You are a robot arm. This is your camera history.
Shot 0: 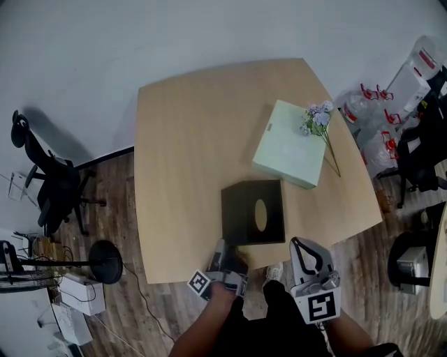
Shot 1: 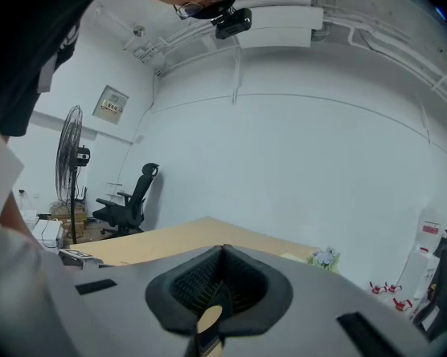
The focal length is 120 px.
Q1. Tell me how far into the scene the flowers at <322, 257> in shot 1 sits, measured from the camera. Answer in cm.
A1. It's 29.9 centimeters away.

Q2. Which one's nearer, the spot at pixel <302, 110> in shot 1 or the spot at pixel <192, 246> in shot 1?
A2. The spot at pixel <192, 246> in shot 1 is nearer the lens.

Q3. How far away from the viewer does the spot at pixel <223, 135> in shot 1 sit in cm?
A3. About 120.3 centimeters from the camera.

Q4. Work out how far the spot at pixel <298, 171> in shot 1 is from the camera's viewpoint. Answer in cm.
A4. The spot at pixel <298, 171> in shot 1 sits about 86.9 centimeters away.

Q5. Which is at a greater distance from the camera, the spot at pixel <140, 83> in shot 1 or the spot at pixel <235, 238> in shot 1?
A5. Looks like the spot at pixel <140, 83> in shot 1.

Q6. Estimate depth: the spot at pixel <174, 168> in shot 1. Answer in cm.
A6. About 142.8 centimeters.

